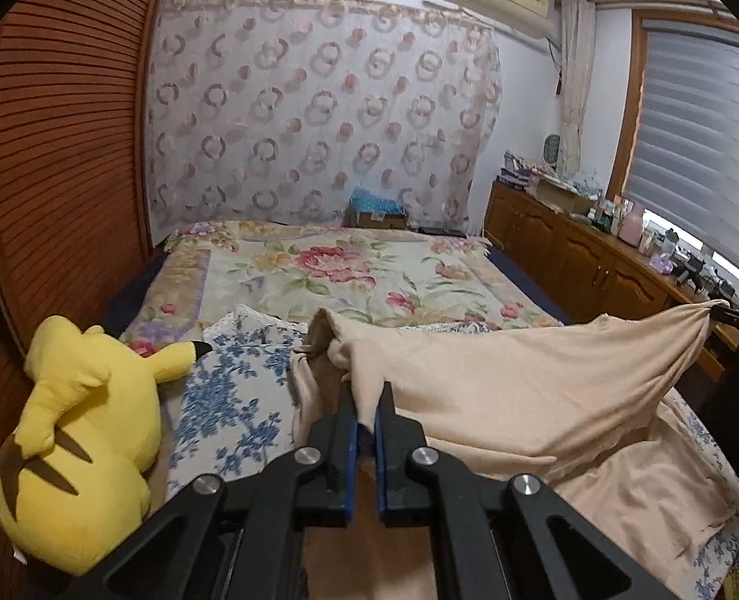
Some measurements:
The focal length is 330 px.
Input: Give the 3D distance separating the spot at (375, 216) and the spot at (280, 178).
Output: 64 centimeters
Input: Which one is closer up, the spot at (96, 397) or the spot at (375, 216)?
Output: The spot at (96, 397)
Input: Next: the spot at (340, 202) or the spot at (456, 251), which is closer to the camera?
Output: The spot at (456, 251)
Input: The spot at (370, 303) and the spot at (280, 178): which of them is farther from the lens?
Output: The spot at (280, 178)
